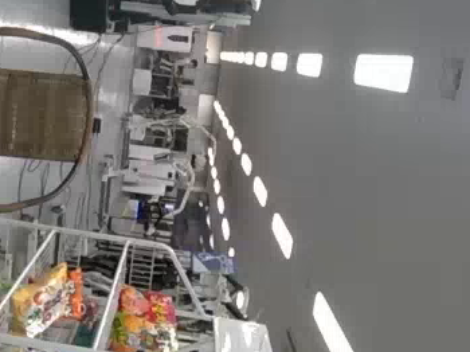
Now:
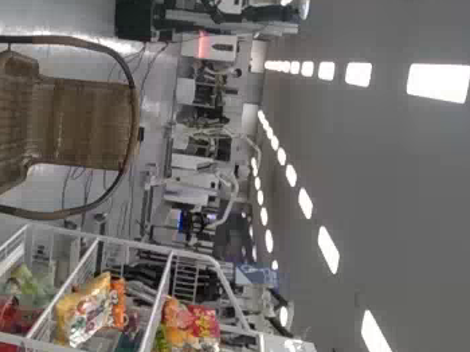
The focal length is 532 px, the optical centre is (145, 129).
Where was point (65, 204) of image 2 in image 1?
[21, 197]
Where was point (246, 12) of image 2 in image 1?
[200, 4]
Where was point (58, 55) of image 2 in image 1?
[11, 47]
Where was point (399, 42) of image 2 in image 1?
[347, 34]
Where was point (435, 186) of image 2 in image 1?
[381, 172]
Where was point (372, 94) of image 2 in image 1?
[322, 84]
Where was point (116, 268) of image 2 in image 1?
[74, 259]
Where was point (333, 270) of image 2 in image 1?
[287, 255]
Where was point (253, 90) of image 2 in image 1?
[208, 81]
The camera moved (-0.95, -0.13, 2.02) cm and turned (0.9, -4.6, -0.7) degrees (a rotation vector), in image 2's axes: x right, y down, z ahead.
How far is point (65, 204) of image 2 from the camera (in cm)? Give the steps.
In image 1: (21, 197)
Lens distortion: small
Without the rotation = (21, 197) rotated by (-0.9, 4.6, 0.7) degrees = (64, 203)
Disparity in x = 64 - 65 = -1 px, too small to triangulate
Depth ≈ 380.4 cm
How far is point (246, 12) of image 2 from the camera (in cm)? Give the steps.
In image 1: (200, 4)
Lens distortion: small
Without the rotation = (200, 4) rotated by (-0.9, 4.6, 0.7) degrees = (245, 12)
Disparity in x = 245 - 246 = -1 px, too small to triangulate
Depth ≈ 444.5 cm
